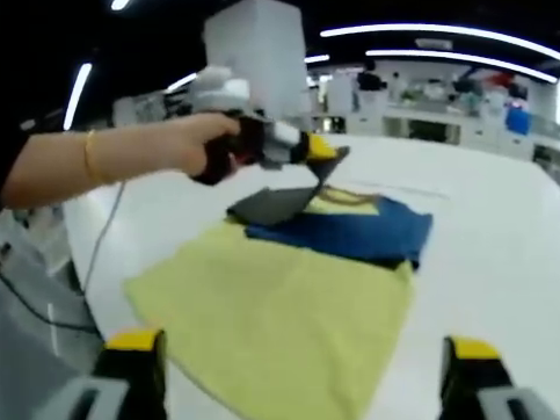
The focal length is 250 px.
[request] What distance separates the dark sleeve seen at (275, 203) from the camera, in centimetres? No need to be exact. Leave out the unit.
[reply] 50
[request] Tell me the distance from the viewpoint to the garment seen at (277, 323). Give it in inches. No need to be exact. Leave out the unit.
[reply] 9
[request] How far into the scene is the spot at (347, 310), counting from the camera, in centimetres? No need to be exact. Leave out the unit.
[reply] 23
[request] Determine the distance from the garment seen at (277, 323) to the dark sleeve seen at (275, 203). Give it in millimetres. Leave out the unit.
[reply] 300
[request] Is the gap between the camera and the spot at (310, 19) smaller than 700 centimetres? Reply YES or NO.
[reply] YES.
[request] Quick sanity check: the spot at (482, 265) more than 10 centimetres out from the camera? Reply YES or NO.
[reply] YES.
